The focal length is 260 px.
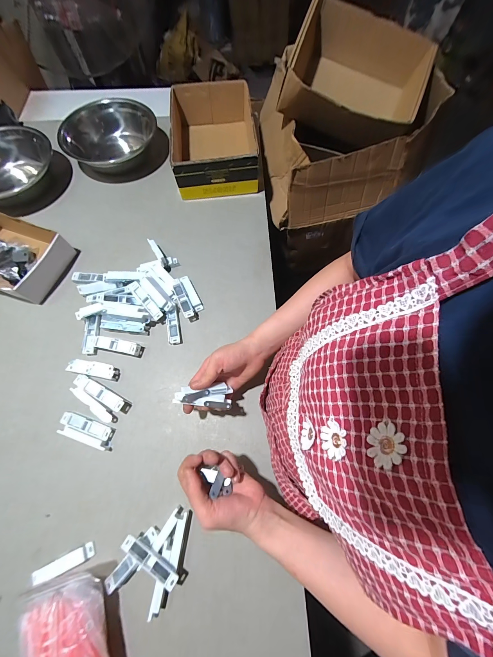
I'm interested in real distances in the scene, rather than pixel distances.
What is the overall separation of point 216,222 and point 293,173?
0.212 meters

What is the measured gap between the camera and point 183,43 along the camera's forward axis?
1.839 m

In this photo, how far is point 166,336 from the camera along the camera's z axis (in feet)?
1.744

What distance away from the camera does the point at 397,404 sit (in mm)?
173

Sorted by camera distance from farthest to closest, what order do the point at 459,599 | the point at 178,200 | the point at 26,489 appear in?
1. the point at 178,200
2. the point at 26,489
3. the point at 459,599

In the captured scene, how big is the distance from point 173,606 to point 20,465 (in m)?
0.348

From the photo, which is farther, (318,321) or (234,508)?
(234,508)

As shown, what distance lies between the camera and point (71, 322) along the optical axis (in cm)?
55.7

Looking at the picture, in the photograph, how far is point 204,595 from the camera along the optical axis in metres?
0.394

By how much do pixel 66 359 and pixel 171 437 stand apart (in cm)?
27.1

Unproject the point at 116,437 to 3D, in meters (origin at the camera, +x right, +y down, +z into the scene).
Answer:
(-0.239, 0.198, 0.468)

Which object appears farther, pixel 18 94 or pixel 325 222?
pixel 18 94

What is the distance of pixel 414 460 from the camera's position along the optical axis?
0.151 metres

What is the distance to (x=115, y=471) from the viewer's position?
44.9 centimetres

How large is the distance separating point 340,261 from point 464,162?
236 mm

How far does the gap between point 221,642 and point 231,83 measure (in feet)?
3.810

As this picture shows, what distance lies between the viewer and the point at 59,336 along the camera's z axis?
1.783ft

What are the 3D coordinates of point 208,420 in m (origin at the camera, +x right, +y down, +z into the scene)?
(-0.071, 0.171, 0.477)

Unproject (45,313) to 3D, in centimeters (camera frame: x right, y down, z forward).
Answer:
(-43.8, -3.3, 55.9)

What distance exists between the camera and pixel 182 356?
0.521 m

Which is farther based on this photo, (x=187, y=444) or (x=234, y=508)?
(x=187, y=444)

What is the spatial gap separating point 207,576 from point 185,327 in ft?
1.387

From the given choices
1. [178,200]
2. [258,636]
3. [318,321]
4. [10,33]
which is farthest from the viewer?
[10,33]
